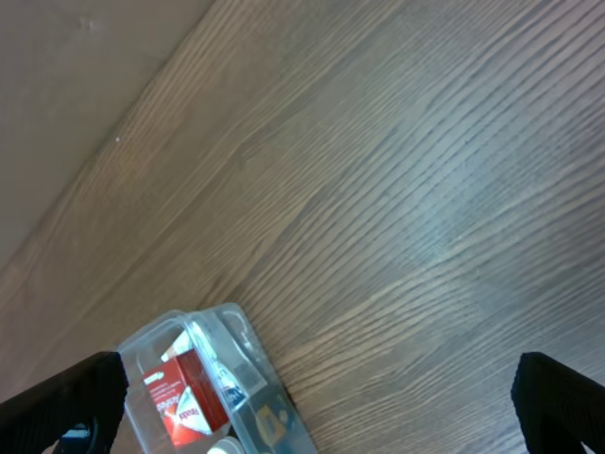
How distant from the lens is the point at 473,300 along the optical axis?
14.46 inches

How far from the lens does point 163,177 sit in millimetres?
523

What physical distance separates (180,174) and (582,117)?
42.2cm

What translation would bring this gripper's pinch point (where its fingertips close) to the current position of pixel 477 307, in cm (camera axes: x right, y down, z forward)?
(15.6, 3.8, 27.2)

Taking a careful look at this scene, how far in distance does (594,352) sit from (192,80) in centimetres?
49.3

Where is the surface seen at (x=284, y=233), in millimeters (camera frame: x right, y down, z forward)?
(-20, 8, 451)

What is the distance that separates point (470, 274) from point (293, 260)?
18.2 cm

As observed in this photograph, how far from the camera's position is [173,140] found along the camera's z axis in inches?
20.12

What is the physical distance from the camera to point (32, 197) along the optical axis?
0.590 m

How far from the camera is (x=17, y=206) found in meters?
0.589

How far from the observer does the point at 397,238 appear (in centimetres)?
39.4

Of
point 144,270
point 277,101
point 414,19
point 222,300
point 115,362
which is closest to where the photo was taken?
point 115,362

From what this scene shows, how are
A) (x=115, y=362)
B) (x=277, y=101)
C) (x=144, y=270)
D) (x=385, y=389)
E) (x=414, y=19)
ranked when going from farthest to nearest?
(x=144, y=270) > (x=277, y=101) > (x=385, y=389) > (x=414, y=19) > (x=115, y=362)

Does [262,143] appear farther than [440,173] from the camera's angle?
Yes

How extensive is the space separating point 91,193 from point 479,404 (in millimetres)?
552

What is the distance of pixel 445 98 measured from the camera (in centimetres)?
36.5

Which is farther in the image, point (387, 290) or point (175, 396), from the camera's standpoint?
point (175, 396)

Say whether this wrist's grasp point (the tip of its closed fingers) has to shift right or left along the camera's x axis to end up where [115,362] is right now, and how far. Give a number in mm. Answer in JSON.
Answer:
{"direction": "left", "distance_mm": 45}

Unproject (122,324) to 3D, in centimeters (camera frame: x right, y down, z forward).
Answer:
(-25.1, 13.7, 57.9)

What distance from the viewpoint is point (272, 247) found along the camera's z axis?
1.502 feet

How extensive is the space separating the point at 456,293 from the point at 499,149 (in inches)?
5.27

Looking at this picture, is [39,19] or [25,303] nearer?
[39,19]

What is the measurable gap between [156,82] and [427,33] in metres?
0.332

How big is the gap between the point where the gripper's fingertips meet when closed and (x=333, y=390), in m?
0.372

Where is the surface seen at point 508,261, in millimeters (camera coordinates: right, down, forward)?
(181, 30, 352)

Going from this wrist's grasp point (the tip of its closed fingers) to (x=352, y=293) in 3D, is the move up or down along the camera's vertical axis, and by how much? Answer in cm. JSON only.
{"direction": "down", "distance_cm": 3.3}

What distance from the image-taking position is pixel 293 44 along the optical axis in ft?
1.407
